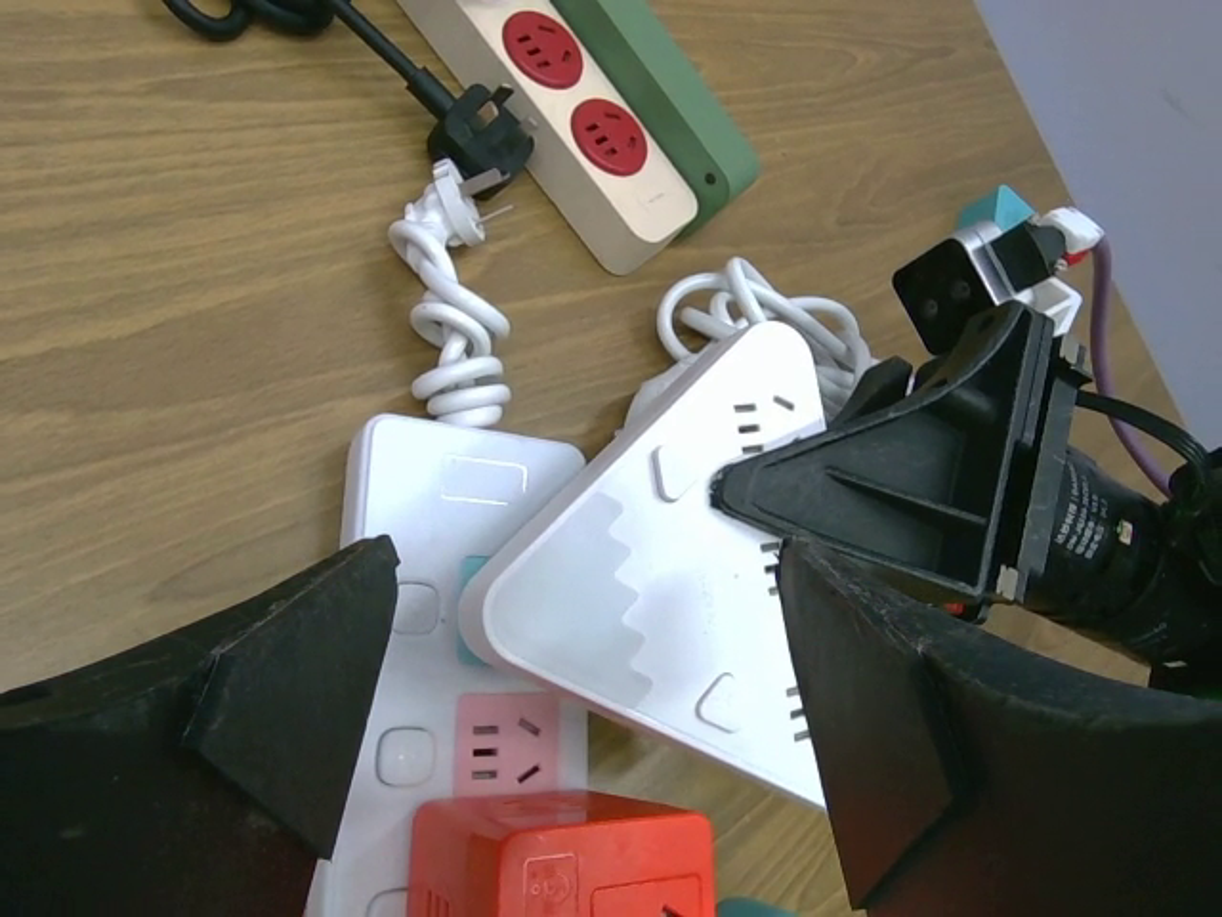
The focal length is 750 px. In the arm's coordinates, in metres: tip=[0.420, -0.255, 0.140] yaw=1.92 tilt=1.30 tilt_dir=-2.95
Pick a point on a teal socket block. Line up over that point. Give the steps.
Teal socket block: at (621, 33)
Spot straight below the gripper: (501, 594)
Gap right in the image ≈ 0.048 m
Gap up in the image ≈ 0.248 m
Image right, in the arm's axes = (cos(yaw), sin(yaw)) = (cos(1.92), sin(1.92)) = (-0.342, 0.940)
Image up, in the arm's axes = (-sin(yaw), cos(yaw)) = (-0.940, -0.342)
Move = gap right × image right + gap up × image up = 0.048 × (-0.342, 0.940) + 0.248 × (-0.940, -0.342) = (-0.250, -0.040) m
New position = tip + move = (0.420, -0.255) + (-0.250, -0.040) = (0.170, -0.295) m
Length of the move = √((-0.250)² + (-0.040)²) = 0.253 m
Already lined up (within 0.02 m)? 0.253 ≥ 0.02, so no
